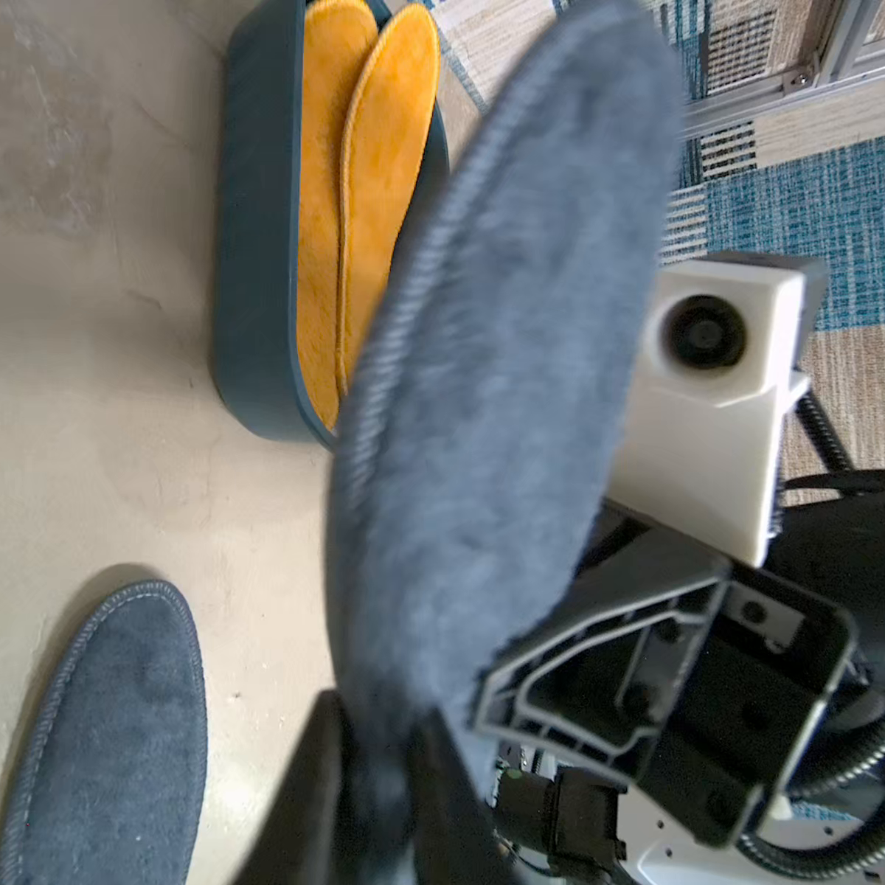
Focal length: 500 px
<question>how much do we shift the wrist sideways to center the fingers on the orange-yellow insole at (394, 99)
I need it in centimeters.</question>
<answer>right: 1 centimeter</answer>
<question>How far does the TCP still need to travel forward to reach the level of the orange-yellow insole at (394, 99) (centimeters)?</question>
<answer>29 centimeters</answer>
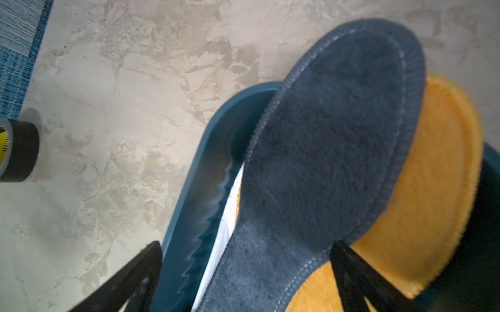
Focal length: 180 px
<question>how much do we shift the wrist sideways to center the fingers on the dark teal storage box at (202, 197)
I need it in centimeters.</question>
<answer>left: 4 centimeters</answer>
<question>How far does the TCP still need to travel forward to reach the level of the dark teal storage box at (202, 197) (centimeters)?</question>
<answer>5 centimeters</answer>
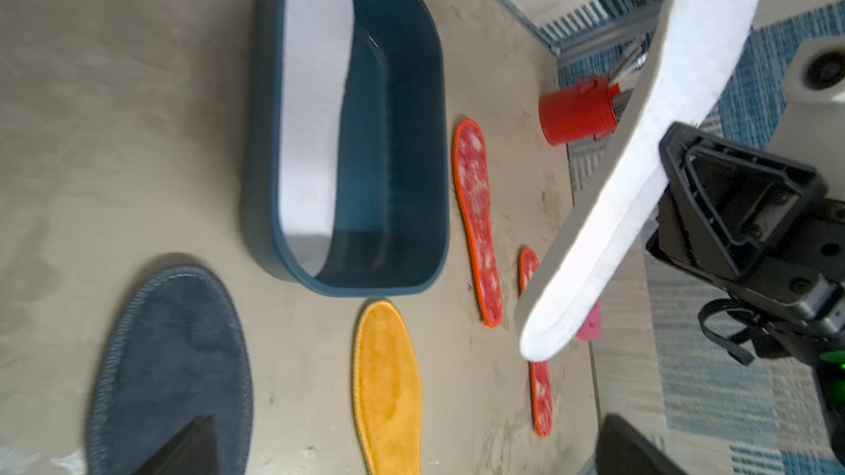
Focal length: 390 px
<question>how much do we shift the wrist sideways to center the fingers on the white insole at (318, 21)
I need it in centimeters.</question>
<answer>left: 7 centimeters</answer>
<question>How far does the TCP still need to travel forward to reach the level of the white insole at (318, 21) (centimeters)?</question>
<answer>26 centimeters</answer>
